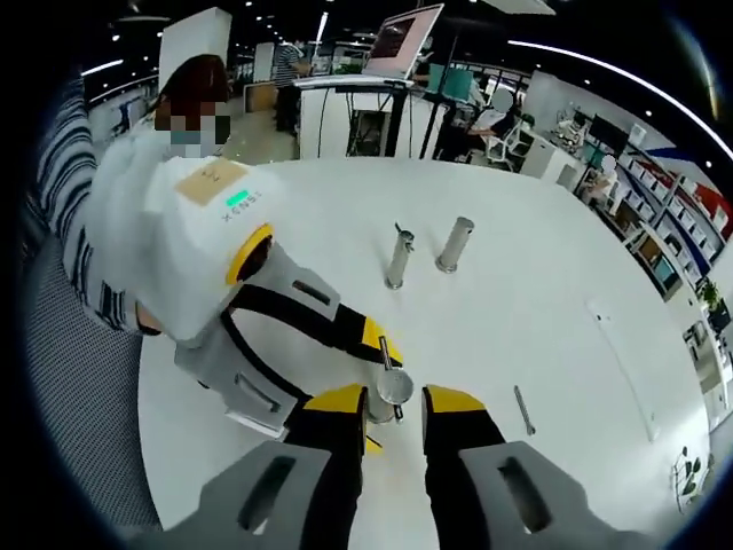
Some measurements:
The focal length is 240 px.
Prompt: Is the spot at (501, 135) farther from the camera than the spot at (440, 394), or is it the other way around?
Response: the spot at (501, 135)

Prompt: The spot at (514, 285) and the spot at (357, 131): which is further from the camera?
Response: the spot at (357, 131)

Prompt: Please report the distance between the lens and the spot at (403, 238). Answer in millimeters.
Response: about 202 millimeters

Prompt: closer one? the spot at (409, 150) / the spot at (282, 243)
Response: the spot at (282, 243)

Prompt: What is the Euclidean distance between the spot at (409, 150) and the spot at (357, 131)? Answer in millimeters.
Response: about 627 millimeters

